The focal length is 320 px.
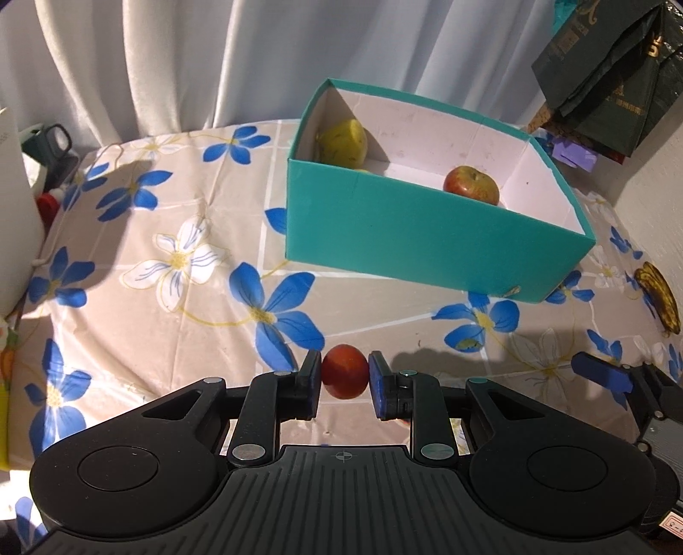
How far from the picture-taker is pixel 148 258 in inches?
10.82

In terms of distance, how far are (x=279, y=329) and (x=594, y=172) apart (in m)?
0.757

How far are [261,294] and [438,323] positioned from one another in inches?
6.35

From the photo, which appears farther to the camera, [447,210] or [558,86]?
[558,86]

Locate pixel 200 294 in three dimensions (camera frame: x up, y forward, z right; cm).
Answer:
(-1.5, 26.2, -12.4)

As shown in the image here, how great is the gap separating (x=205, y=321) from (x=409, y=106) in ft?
1.107

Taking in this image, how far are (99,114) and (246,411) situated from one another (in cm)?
51.0

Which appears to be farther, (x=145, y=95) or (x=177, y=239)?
(x=145, y=95)

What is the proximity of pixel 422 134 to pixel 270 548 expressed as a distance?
436mm

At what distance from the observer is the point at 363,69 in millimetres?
449

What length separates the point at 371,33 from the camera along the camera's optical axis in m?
0.395

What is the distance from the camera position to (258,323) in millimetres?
249

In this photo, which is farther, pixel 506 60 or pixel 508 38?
pixel 506 60

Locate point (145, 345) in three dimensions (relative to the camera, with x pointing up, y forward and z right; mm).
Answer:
(-56, 225, -162)

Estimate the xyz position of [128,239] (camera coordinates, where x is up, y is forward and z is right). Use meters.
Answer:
(0.041, 0.285, -0.228)

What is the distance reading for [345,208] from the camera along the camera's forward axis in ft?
0.780

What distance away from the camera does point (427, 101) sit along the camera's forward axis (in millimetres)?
347

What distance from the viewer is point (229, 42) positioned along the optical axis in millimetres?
320

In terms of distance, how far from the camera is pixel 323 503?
0.150ft

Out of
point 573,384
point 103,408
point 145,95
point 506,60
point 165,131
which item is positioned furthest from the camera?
point 506,60

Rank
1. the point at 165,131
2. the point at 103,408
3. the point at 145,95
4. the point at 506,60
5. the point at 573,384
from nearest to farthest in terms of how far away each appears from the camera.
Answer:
the point at 103,408 → the point at 573,384 → the point at 145,95 → the point at 165,131 → the point at 506,60

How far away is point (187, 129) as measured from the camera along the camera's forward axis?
41.9 cm

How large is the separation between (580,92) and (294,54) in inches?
17.05
